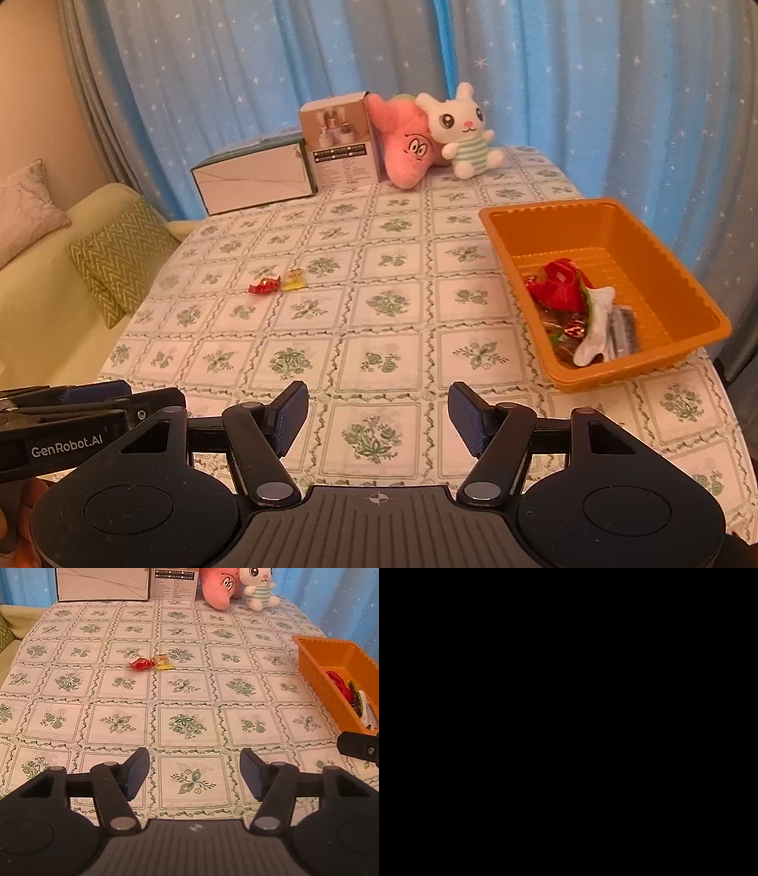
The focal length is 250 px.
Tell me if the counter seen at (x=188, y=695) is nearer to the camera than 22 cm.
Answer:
no
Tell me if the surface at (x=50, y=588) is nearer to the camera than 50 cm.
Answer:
no
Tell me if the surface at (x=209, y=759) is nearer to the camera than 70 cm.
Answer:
yes
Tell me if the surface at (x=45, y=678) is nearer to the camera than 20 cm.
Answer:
no
